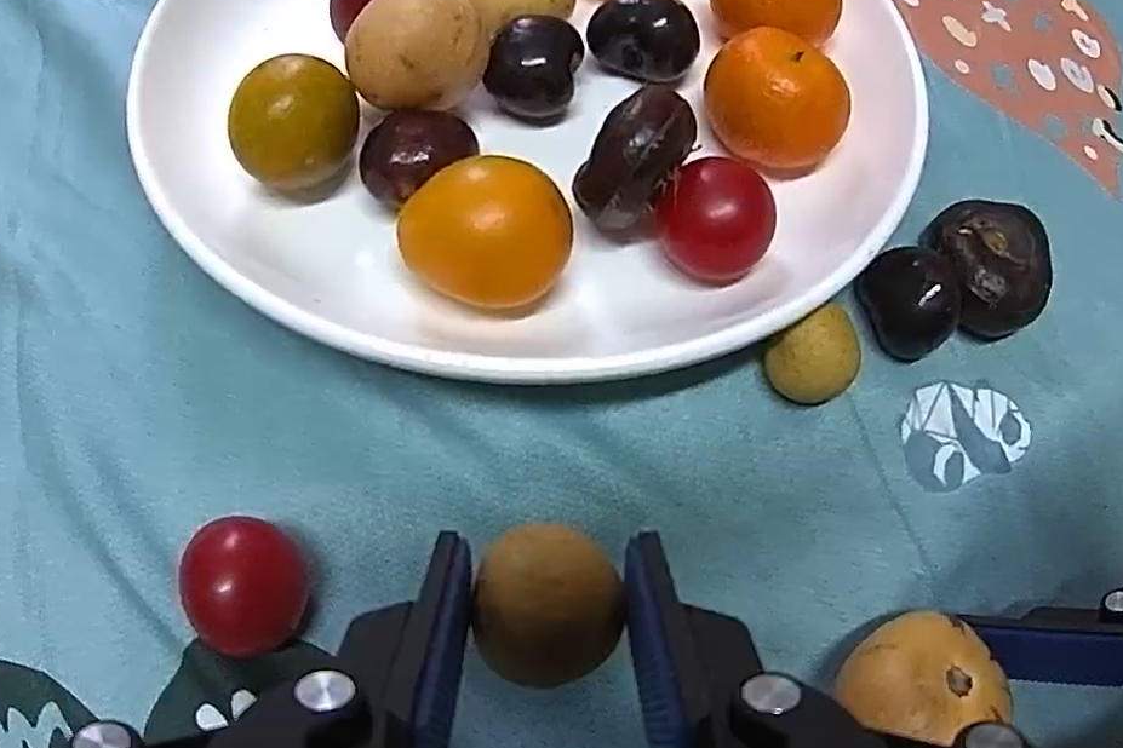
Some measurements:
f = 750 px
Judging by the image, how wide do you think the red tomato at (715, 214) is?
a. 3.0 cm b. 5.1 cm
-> a. 3.0 cm
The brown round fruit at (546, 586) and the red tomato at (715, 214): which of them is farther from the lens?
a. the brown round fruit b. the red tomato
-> b. the red tomato
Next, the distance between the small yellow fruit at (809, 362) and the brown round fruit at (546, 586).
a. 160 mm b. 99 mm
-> b. 99 mm
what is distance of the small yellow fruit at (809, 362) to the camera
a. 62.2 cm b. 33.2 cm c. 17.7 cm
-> c. 17.7 cm
